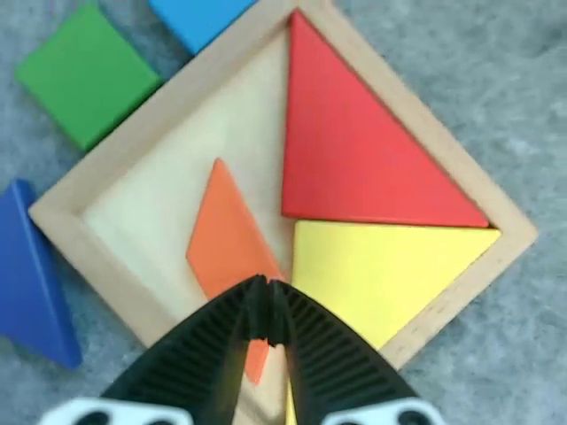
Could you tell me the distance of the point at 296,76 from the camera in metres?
0.135

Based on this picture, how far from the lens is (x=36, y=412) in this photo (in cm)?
13.8

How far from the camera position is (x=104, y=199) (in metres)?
0.140

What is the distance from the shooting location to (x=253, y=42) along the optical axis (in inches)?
5.32

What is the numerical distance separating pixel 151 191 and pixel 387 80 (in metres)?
0.090

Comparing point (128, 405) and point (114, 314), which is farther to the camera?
point (114, 314)

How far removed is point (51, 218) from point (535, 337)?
170 mm

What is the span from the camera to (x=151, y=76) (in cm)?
13.3

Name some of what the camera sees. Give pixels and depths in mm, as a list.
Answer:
- yellow triangle (381, 275): 132 mm
- red triangle (354, 159): 134 mm
- orange parallelogram (226, 234): 136 mm
- square wooden tray (116, 169): 133 mm

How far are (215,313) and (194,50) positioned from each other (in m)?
0.087

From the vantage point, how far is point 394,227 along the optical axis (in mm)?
133

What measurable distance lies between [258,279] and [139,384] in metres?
0.044

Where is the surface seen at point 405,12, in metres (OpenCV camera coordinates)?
(0.040, -0.072, 0.144)

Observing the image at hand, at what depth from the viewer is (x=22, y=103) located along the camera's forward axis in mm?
141

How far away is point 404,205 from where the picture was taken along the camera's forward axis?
133mm

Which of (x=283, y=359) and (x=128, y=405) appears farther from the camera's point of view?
(x=283, y=359)

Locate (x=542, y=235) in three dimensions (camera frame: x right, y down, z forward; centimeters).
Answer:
(8.9, 0.8, 14.3)
